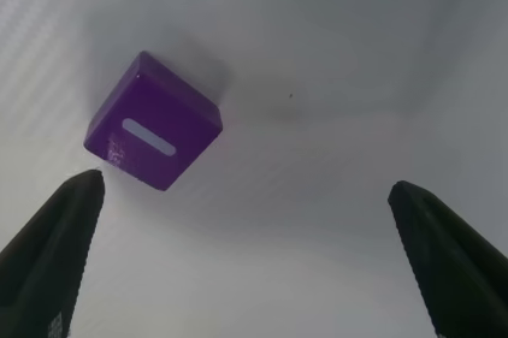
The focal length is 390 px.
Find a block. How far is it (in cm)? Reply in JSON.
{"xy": [155, 124], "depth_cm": 11.1}
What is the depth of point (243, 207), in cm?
15.4
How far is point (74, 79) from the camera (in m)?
0.114
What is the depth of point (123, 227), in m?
0.154
